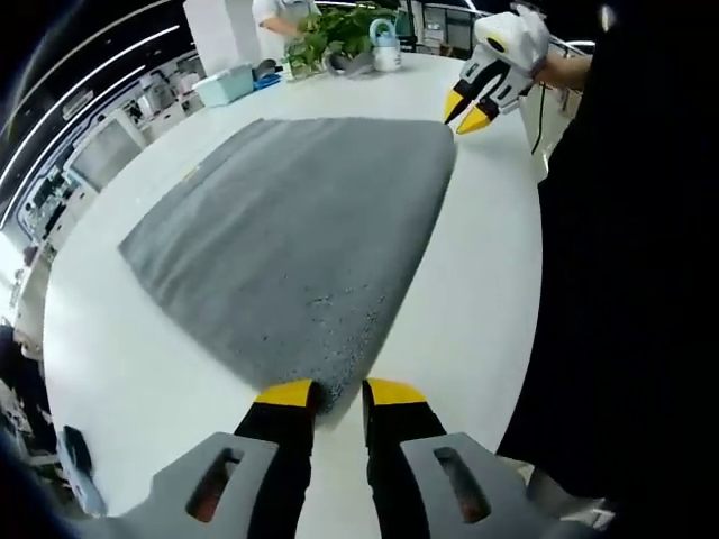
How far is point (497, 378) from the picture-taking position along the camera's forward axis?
0.373ft

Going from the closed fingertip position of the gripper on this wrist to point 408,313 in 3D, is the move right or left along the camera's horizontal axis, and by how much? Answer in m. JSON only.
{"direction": "right", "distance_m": 0.040}

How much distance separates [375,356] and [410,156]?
0.690 feet

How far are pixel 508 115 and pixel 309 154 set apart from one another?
0.433 metres

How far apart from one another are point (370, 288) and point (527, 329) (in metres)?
0.116

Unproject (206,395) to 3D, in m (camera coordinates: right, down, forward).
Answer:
(-0.097, 0.084, 0.125)

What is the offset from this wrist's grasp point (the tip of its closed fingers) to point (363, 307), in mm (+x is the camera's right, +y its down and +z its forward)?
(12, -29, 23)

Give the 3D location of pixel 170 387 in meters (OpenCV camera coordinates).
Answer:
(-0.137, 0.089, 0.128)

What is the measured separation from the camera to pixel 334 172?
22.8 centimetres

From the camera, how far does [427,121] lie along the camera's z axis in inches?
11.50

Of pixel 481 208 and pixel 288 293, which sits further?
pixel 481 208

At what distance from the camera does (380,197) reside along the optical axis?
20.0cm

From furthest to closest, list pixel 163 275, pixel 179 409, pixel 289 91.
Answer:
pixel 289 91 → pixel 163 275 → pixel 179 409

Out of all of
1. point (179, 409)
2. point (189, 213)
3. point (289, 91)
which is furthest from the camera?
point (289, 91)

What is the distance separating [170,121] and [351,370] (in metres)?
2.759

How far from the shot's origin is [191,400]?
0.406 ft

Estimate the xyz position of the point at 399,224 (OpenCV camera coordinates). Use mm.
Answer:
(40, -38, 181)

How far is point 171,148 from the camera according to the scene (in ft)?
1.465

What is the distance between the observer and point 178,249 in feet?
0.648

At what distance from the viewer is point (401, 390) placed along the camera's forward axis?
91 millimetres

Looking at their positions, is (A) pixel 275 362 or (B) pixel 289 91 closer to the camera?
(A) pixel 275 362

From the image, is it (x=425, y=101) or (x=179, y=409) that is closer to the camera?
(x=179, y=409)

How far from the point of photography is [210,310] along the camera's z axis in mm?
156

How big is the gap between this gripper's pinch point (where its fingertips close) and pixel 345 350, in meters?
0.010

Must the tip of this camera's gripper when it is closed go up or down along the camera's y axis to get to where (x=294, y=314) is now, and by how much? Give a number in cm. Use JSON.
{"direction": "up", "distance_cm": 2.3}

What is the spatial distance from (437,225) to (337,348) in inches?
4.86

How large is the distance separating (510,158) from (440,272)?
224 mm
